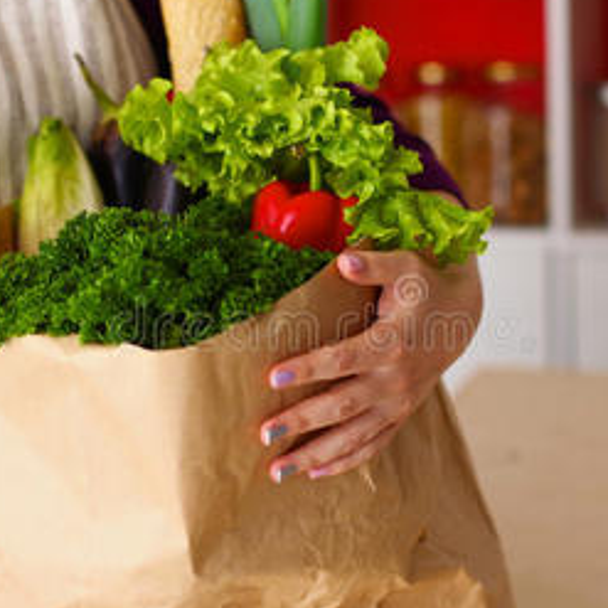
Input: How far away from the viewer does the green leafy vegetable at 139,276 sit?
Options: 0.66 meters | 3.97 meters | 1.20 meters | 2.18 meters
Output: 1.20 meters
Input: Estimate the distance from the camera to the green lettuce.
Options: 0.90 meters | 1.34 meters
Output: 1.34 meters
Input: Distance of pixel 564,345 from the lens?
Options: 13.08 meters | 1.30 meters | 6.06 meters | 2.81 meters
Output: 2.81 meters
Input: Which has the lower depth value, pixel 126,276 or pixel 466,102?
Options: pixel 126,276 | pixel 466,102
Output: pixel 126,276
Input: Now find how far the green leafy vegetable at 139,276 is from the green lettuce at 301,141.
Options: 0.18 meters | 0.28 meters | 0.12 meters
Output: 0.18 meters
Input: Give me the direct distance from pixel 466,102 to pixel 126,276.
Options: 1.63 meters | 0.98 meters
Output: 1.63 meters
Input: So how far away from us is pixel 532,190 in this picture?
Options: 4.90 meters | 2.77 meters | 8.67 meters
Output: 2.77 meters
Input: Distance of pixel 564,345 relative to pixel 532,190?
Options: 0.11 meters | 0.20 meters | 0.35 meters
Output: 0.20 meters
